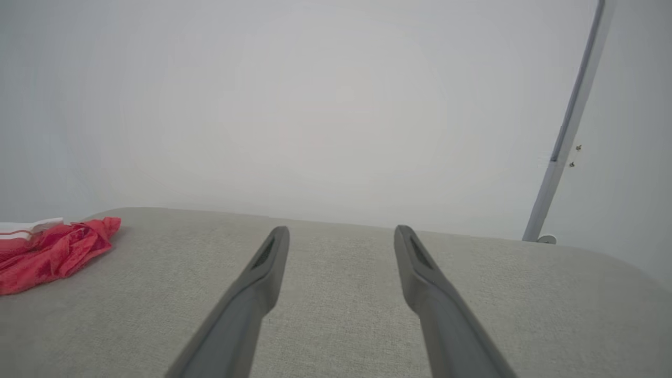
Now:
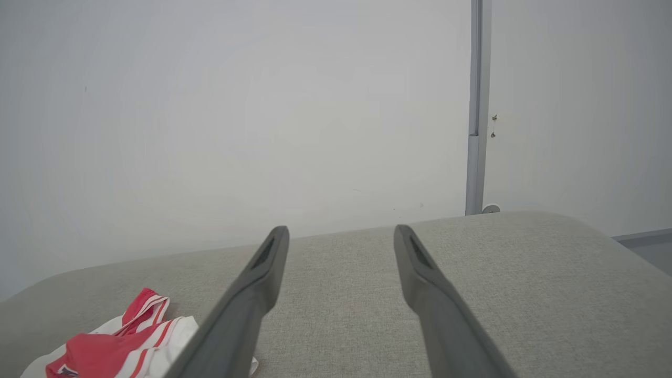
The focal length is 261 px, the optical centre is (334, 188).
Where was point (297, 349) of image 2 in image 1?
[365, 334]
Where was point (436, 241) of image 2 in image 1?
[501, 262]
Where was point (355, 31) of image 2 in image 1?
[459, 31]
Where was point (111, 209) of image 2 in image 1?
[181, 159]
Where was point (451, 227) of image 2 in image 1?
[517, 250]
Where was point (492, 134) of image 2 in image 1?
[571, 164]
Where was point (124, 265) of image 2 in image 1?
[190, 213]
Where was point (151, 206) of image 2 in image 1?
[218, 164]
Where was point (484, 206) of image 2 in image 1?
[541, 234]
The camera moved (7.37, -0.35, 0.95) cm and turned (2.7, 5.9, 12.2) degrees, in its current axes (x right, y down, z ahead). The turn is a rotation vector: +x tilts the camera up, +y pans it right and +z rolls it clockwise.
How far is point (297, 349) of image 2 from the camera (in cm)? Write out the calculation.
Match in image 1: (365, 334)
Lens distortion: small
Without the rotation = (365, 334) rotated by (-2.7, -5.9, -12.2) degrees = (370, 341)
Disparity in x = 370 - 297 = 73 px
Pixels from centre = 370 - 334 = 36 px
Depth = (focal length × move right - pixels from centre × move ahead) / disparity = (261 × 7.37 - 36 × 0.95) / 73 = (1923.57 - 34.2) / 73 = 1889.37 / 73 = 25.9 cm
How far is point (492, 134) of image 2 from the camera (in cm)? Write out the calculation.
Match in image 1: (571, 164)
Lens distortion: too large to triangulate
Depth by eye ≈ 59.7 cm
